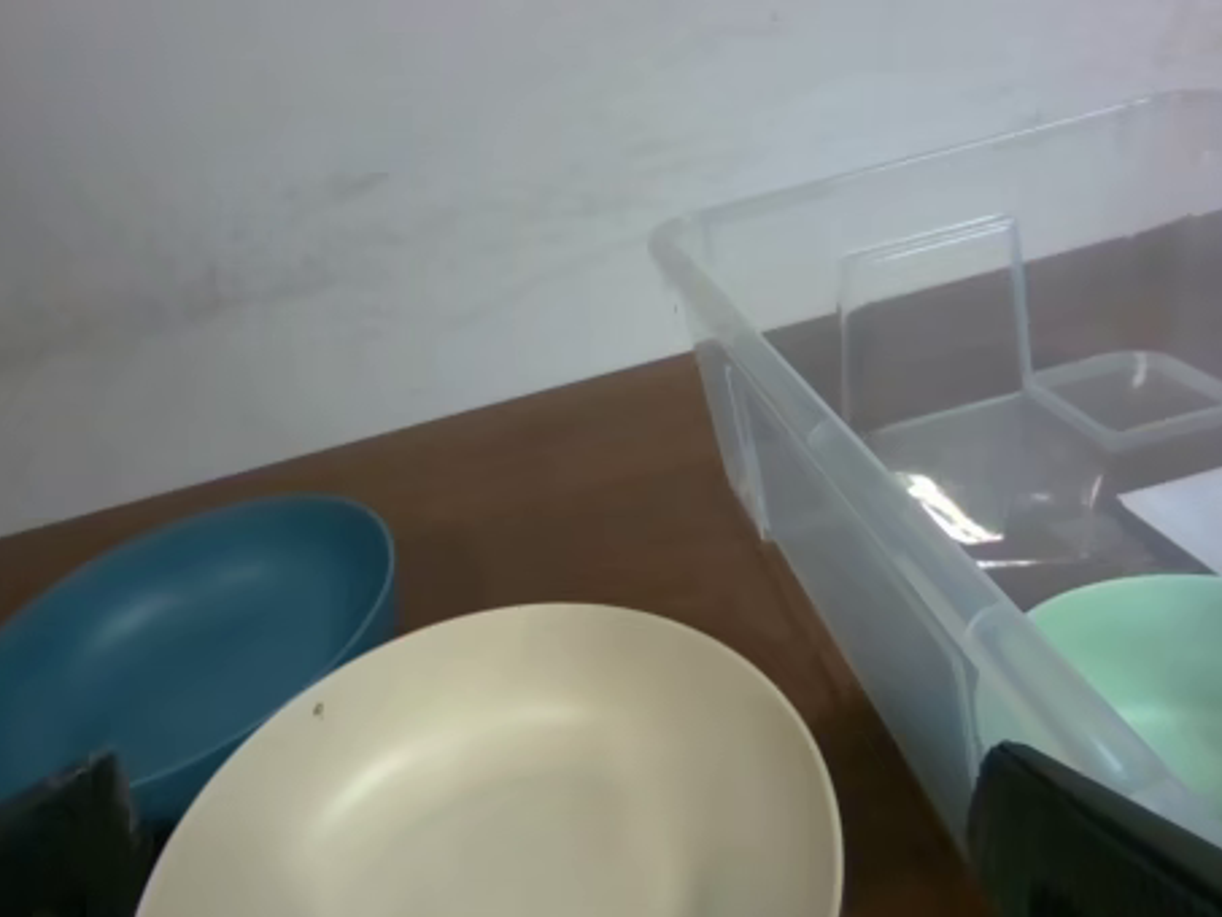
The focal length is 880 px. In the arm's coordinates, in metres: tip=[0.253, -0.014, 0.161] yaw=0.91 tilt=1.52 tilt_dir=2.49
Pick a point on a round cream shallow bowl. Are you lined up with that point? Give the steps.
Round cream shallow bowl: pixel (535, 799)
Spot straight below the gripper: below the picture
Gap right in the picture: about -0.048 m
Gap up in the picture: about 0.151 m
Picture right, in the arm's axes = (cos(yaw), sin(yaw)) = (cos(0.91), sin(0.91)) = (0.614, 0.790)
Picture up, in the arm's axes = (-sin(yaw), cos(yaw)) = (-0.790, 0.614)
Move = gap right * picture right + gap up * picture up = -0.048 * (0.614, 0.790) + 0.151 * (-0.790, 0.614) = (-0.149, 0.055) m
Target = tip + move = (0.253, -0.014) + (-0.149, 0.055) = (0.104, 0.041) m
Distance to move = sqrt((-0.149)^2 + 0.055^2) = 0.159 m
Lined up (within 0.02 m)? 0.159 >= 0.02, so no
